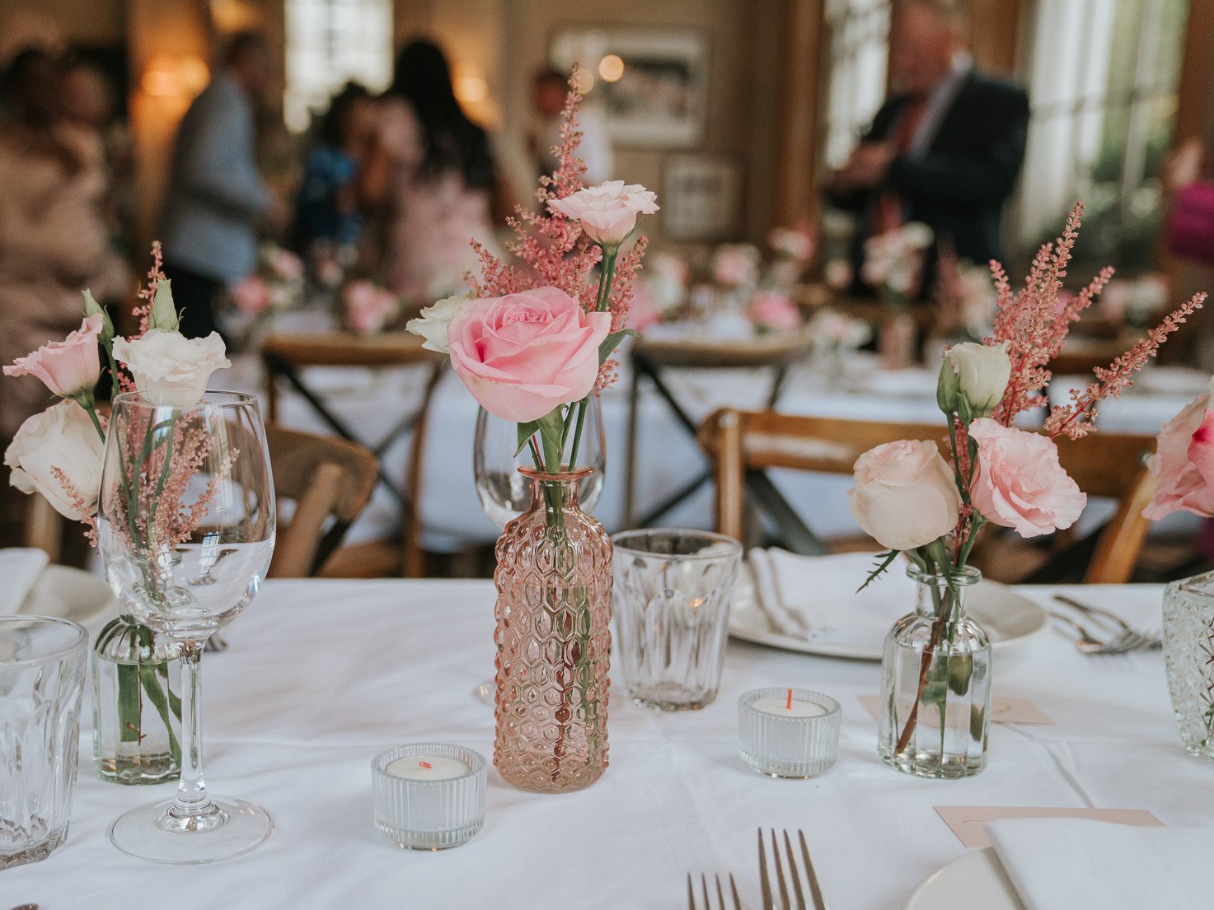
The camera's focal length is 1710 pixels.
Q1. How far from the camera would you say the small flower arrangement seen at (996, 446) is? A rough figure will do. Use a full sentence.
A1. The camera sees the small flower arrangement seen at (996, 446) at a depth of 0.68 meters.

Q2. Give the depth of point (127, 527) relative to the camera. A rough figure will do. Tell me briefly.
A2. Measured from the camera, point (127, 527) is 0.66 meters away.

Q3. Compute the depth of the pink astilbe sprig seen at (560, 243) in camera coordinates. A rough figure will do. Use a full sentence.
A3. The pink astilbe sprig seen at (560, 243) has a depth from the camera of 0.67 meters.

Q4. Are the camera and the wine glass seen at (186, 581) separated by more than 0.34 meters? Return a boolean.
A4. true

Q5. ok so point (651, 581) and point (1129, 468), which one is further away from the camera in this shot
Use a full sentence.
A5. Between point (651, 581) and point (1129, 468), the more distant from the lens is point (1129, 468).

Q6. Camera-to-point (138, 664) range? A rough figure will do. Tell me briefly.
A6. Point (138, 664) sits 0.72 meters from the camera.

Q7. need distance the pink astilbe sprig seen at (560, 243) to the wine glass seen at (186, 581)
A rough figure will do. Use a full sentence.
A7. Measured point to point, the pink astilbe sprig seen at (560, 243) and the wine glass seen at (186, 581) are 0.20 meters apart.

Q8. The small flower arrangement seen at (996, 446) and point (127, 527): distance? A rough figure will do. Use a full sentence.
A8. The distance separating the small flower arrangement seen at (996, 446) and point (127, 527) is roughly 0.34 meters.

